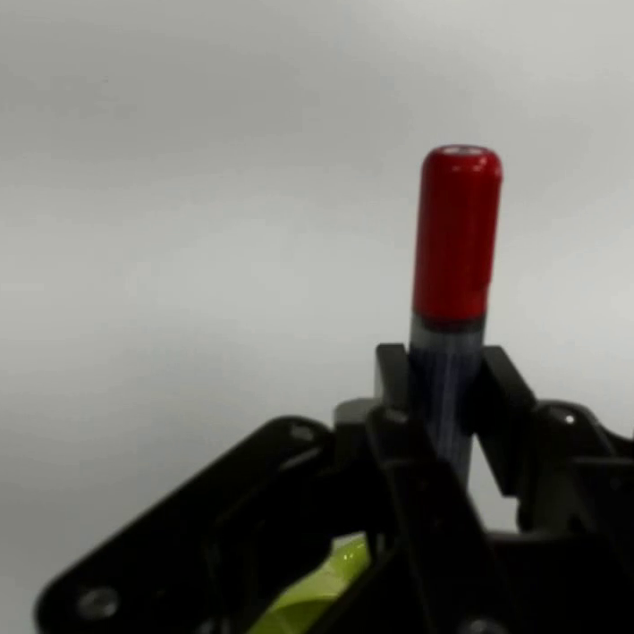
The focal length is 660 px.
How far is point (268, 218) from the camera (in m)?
0.324
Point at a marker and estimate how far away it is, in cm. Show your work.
Position in the image: (460, 192)
Edge pixels: (412, 308), (484, 316)
Apparent size = √((484 - 412)² + (316 - 308)²) = 72 px
True size ≈ 1.7 cm
Depth = focal length × true size / apparent size = 660 × 1.7 / 72 = 15.6 cm
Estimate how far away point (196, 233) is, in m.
0.312
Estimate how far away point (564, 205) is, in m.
0.379
